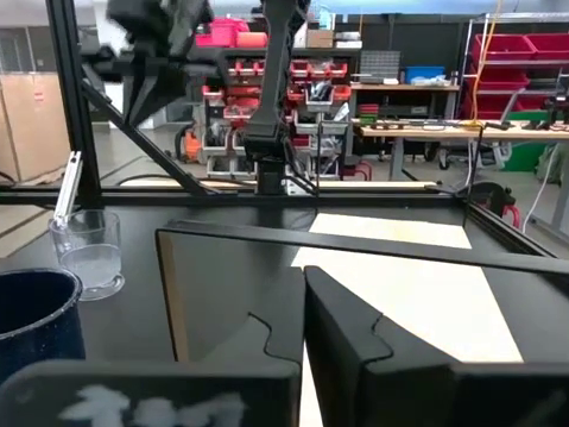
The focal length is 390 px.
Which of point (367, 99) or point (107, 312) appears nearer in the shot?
point (107, 312)

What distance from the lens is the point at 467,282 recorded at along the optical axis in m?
0.433

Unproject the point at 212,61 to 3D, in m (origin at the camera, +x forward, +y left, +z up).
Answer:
(0.411, 0.079, 0.164)

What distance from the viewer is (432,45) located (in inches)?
128.13

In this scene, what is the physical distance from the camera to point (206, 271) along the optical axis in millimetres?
502

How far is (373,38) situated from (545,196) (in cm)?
193.1

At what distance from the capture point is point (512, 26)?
320.9 centimetres

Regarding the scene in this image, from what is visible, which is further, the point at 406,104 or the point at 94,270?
the point at 406,104

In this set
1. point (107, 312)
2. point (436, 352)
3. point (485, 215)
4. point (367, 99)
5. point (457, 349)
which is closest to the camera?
point (436, 352)

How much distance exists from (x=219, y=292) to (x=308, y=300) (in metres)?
0.391

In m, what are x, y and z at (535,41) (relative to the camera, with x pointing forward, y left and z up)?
(3.097, -1.961, 1.351)

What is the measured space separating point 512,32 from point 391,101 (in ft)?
3.640

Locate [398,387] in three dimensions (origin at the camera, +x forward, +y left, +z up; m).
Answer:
(0.047, -0.014, -0.021)

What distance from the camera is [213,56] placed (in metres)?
0.409

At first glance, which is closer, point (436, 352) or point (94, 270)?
point (436, 352)

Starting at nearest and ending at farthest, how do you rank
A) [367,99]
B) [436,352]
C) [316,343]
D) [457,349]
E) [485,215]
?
[436,352] < [316,343] < [457,349] < [485,215] < [367,99]

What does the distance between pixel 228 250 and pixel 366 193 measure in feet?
1.090

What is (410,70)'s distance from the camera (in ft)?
10.793

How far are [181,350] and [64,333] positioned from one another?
0.420 feet

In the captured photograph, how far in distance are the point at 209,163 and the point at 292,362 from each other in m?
2.291

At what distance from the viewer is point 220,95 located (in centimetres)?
218.1

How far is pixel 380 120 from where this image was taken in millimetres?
2326

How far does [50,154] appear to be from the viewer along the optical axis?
3291mm
